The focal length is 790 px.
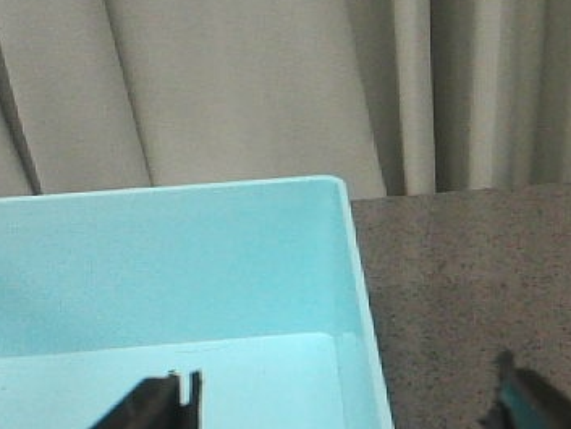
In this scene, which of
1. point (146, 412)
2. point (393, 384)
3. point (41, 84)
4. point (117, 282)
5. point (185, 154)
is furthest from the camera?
point (185, 154)

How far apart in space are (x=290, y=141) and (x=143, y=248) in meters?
0.224

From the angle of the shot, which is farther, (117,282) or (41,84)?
(41,84)

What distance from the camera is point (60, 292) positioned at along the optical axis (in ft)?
1.536

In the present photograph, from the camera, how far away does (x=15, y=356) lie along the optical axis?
48.6cm

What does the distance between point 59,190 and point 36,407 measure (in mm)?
250

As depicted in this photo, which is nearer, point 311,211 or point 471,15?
point 311,211

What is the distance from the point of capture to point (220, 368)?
1.497ft

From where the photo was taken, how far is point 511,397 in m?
0.105

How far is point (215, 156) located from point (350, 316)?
1.080 ft

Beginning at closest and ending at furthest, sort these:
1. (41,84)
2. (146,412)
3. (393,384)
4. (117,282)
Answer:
(146,412) < (393,384) < (117,282) < (41,84)

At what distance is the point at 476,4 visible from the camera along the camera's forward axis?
0.628 m

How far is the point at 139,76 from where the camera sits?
2.095 ft

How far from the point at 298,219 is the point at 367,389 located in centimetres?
17.3

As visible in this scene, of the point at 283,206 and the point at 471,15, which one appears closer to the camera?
the point at 283,206

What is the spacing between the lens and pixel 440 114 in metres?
0.671

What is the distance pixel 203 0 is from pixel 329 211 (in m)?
0.248

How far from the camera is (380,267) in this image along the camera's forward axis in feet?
1.831

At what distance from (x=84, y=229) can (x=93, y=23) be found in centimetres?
20.8

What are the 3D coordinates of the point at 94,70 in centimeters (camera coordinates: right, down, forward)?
(-14.2, -10.7, 60.8)

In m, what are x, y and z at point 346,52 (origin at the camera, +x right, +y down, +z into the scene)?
(0.048, -0.127, 0.624)

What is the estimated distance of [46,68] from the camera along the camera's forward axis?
23.69 inches

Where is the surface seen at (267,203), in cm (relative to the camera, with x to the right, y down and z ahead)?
(-1.0, -0.6, 44.5)
